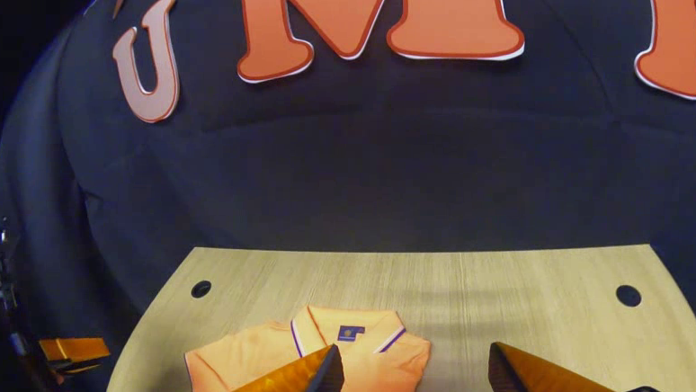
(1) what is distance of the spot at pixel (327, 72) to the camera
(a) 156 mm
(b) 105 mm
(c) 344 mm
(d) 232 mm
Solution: c
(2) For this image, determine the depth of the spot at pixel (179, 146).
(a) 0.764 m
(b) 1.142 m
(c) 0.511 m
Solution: c
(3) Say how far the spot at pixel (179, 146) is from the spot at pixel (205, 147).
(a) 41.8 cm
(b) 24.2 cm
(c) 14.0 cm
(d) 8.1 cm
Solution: d
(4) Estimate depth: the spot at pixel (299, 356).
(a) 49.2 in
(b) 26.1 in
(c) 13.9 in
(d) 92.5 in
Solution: c
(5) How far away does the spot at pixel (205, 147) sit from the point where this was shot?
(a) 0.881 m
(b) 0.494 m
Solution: b
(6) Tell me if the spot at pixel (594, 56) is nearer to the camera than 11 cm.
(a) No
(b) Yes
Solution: a
